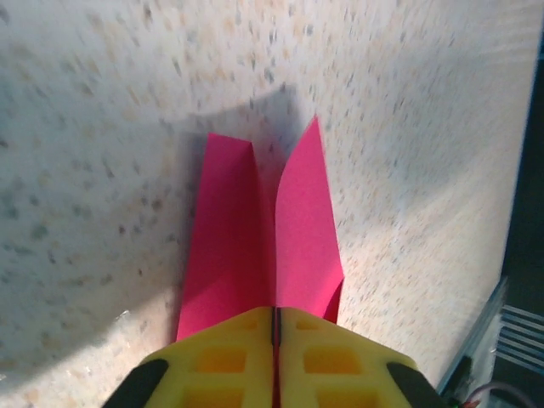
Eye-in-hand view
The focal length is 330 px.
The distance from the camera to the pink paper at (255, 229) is 11.8 centimeters.
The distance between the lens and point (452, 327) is 37.7 centimeters.
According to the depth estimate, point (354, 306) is 19.4 centimeters from the camera.
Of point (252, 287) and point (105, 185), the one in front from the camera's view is point (105, 185).
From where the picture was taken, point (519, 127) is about 44.1 centimeters away.
